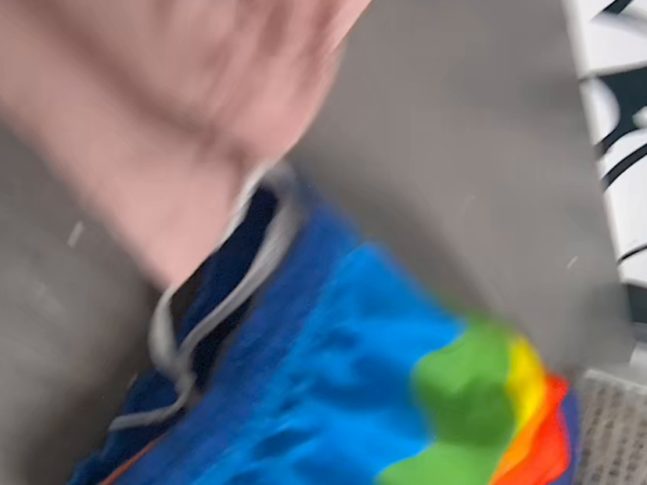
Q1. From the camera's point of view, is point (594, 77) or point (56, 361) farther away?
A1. point (594, 77)

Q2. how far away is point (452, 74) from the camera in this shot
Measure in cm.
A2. 34.8

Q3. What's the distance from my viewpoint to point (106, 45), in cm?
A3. 13.0

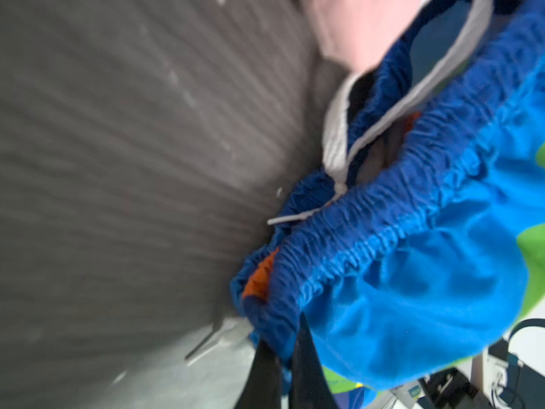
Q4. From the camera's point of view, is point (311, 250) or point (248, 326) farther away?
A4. point (248, 326)

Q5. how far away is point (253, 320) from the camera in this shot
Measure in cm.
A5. 7.8

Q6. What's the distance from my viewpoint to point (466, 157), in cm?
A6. 6.4

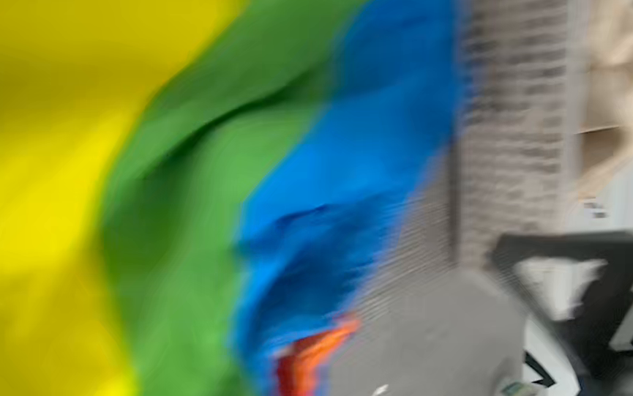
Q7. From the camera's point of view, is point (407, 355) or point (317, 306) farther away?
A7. point (407, 355)

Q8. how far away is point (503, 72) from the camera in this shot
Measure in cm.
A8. 36.6

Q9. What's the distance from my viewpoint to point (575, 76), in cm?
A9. 31.7

